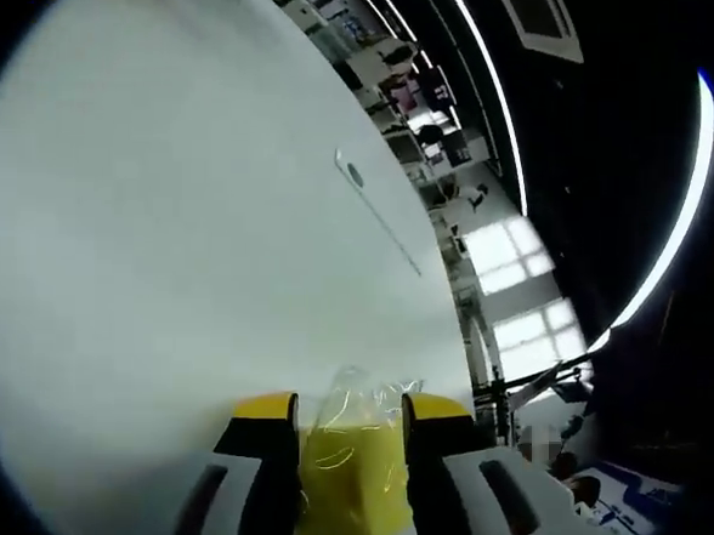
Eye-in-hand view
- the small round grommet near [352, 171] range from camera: 36.1 centimeters
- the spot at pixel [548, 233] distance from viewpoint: 410.2 centimeters
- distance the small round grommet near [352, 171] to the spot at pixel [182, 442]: 36.7 centimeters
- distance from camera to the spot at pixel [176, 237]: 9.6 centimeters
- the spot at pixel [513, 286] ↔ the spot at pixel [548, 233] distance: 135.5 centimeters
